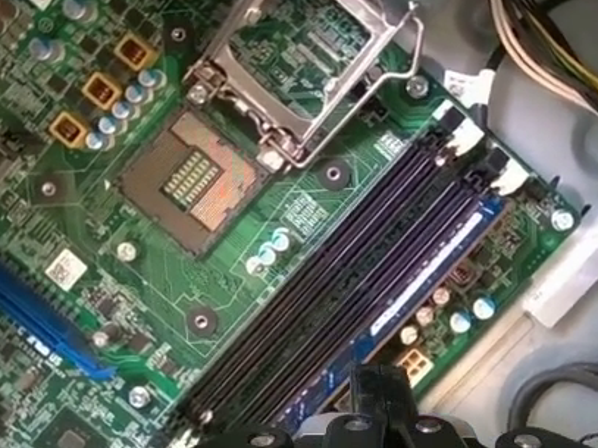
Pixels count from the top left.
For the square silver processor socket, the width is 39 mm.
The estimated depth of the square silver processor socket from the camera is 213 mm.
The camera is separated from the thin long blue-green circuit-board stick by 186 mm.
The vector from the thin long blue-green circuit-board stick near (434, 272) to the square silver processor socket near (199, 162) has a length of 94 mm.
